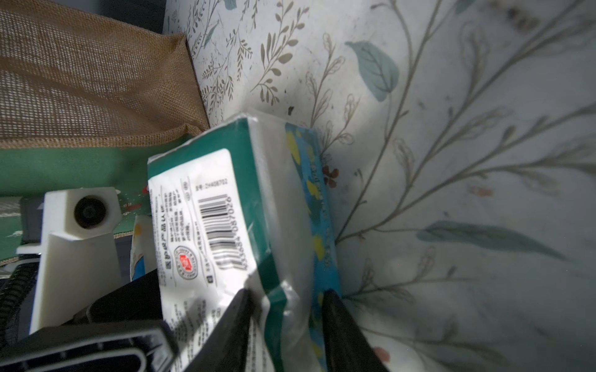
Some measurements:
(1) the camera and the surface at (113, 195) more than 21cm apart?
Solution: No.
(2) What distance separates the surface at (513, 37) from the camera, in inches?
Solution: The camera is separated from the surface at (513, 37) by 2.4in.
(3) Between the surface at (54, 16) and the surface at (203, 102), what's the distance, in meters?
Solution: The 3D distance between the surface at (54, 16) and the surface at (203, 102) comes to 0.149m.
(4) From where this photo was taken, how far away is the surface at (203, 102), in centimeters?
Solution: The surface at (203, 102) has a depth from the camera of 24.5cm.
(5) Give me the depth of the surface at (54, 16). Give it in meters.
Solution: The range from the camera to the surface at (54, 16) is 0.203m.
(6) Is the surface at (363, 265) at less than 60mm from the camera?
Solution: No.
